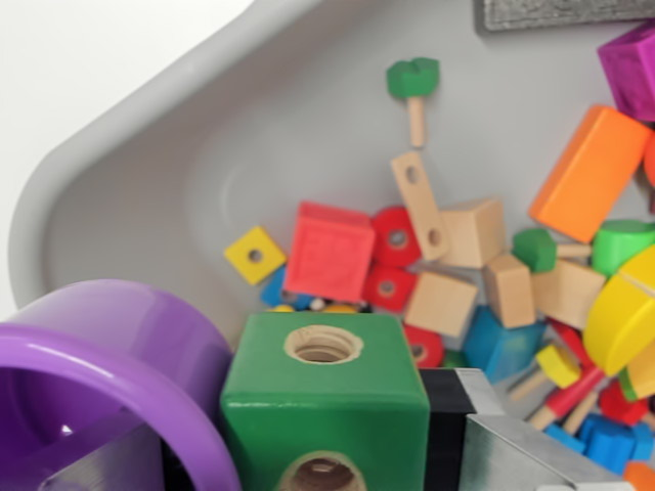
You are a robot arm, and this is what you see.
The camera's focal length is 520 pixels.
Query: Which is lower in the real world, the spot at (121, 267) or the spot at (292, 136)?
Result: spot at (292, 136)
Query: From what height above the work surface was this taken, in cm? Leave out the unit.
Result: 39.4
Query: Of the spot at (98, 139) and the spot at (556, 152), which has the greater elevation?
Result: spot at (98, 139)
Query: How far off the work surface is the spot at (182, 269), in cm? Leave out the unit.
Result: 2.0
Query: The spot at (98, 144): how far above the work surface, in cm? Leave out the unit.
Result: 11.4
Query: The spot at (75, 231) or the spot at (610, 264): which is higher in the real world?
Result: spot at (75, 231)
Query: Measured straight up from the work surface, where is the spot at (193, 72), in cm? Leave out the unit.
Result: 11.7
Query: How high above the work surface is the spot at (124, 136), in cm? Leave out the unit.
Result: 11.2
